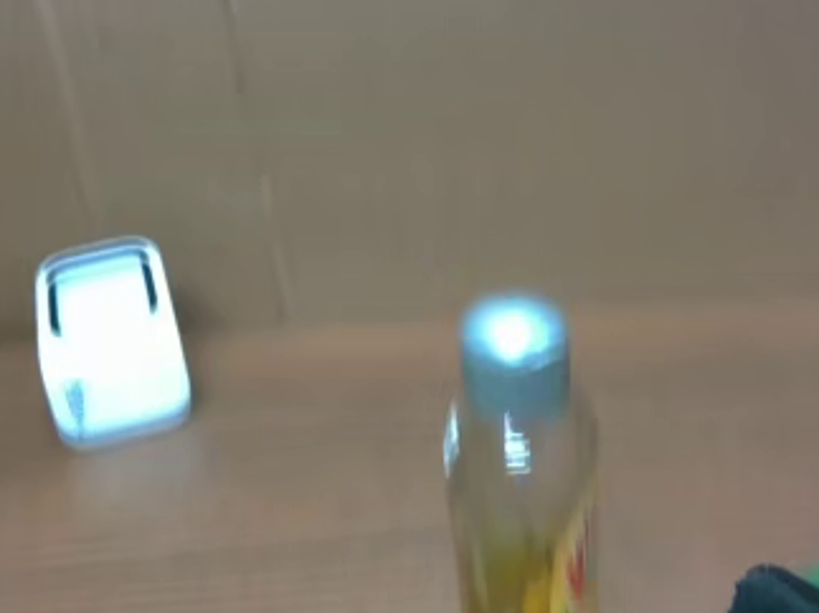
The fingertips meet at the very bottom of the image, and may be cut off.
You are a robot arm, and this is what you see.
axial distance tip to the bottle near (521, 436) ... 12.5 centimetres
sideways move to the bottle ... right 5.2 centimetres
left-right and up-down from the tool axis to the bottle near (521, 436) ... right 5.2 centimetres and down 6.0 centimetres
